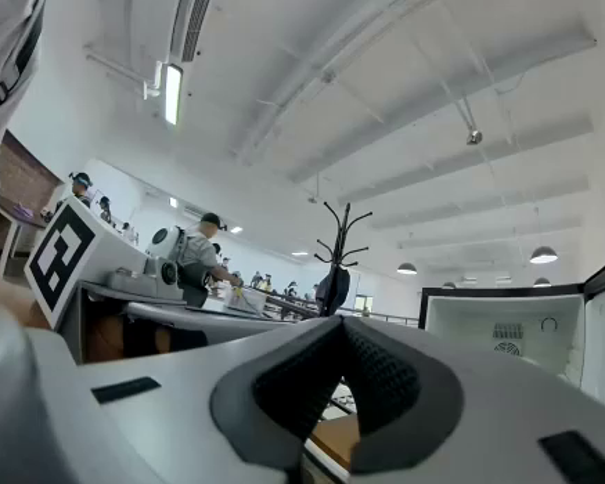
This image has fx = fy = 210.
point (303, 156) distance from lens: 4.97 m
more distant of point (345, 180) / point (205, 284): Point (345, 180)
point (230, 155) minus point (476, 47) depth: 4.03 m
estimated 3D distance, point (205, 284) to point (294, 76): 3.25 m
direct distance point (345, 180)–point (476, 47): 4.19 m
